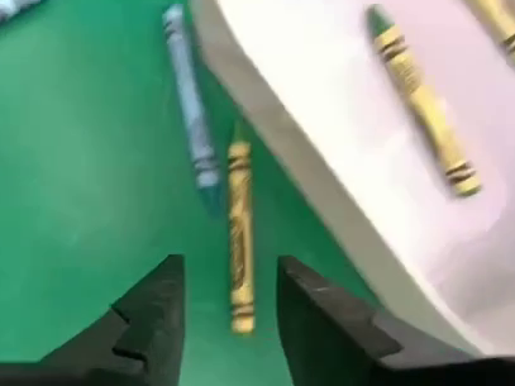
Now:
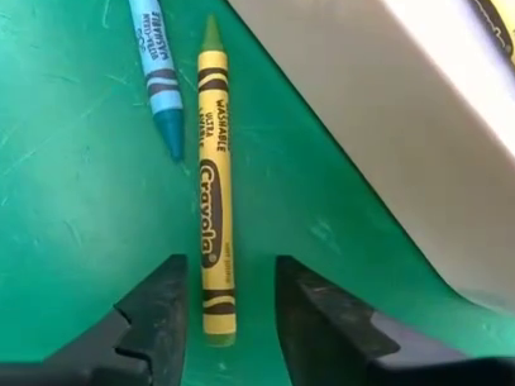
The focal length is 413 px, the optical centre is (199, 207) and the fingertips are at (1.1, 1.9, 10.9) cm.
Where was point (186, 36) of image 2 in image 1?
[221, 134]
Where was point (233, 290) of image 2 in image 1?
[252, 303]
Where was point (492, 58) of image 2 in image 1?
[425, 162]
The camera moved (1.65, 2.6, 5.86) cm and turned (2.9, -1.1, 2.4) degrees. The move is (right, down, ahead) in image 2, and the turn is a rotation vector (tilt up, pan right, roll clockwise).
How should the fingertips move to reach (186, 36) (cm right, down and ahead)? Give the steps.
Same point in image 1: (221, 134)
Lens distortion: small
With the camera's turn undone = (221, 134) rotated by (-2.9, 1.1, -2.4) degrees = (226, 154)
Parallax in y = 154 - 36 = 118 px
Pixels from centre = 154 - 207 = -53 px
Depth = (focal length * move down - pixels from centre * move ahead) / parallax = (413 * 2.6 - (-53) * 5.86) / 118 = (1073.8 - (-310.58)) / 118 = 1384.38 / 118 = 11.7 cm
Right of the camera = (x - centre x) * depth / focal length = (186 - 199) * 11.7 / 413 = -0.4 cm
Down from the camera = (y - centre y) * depth / focal length = (36 - 207) * 11.7 / 413 = -4.8 cm
Offset = (right, down, depth) - fingertips = (-0.4, -4.8, 11.7) - (1.1, 1.9, 10.9) = (-1.5, -6.7, 0.8) cm
Between the fingers? no
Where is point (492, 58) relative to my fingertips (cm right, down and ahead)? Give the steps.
Same point in image 1: (425, 162)
Lens distortion: small
With the camera's turn undone = (425, 162) rotated by (-2.9, 1.1, -2.4) degrees = (433, 173)
Parallax in y = 173 - 58 = 115 px
Pixels from centre = 173 - 207 = -34 px
Depth = (focal length * move down - pixels from centre * move ahead) / parallax = (413 * 2.6 - (-34) * 5.86) / 115 = (1073.8 - (-199.24)) / 115 = 1273.04 / 115 = 11.1 cm
Right of the camera = (x - centre x) * depth / focal length = (492 - 199) * 11.1 / 413 = 7.9 cm
Down from the camera = (y - centre y) * depth / focal length = (58 - 207) * 11.1 / 413 = -4.0 cm
Offset = (right, down, depth) - fingertips = (7.9, -4.0, 11.1) - (1.1, 1.9, 10.9) = (6.8, -5.9, 0.2) cm
Between the fingers? no
